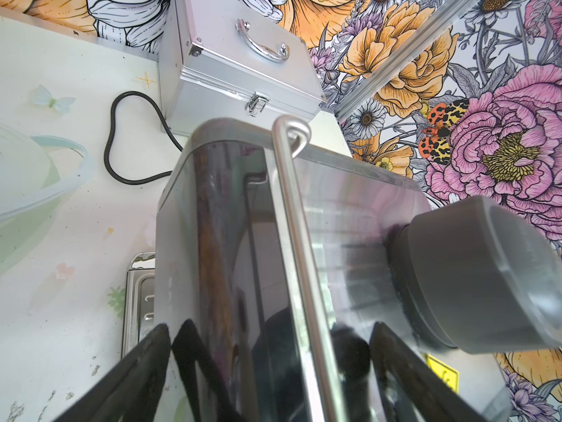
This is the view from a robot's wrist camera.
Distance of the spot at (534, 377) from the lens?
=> 54.5 centimeters.
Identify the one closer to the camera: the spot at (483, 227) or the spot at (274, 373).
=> That's the spot at (274, 373).
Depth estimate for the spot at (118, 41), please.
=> Depth: 41.0 centimeters.
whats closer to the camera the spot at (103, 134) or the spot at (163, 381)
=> Going with the spot at (163, 381).
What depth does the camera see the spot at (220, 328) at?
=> Its depth is about 7.7 centimeters.
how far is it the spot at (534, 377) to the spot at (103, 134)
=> That's roughly 94.7 centimeters.
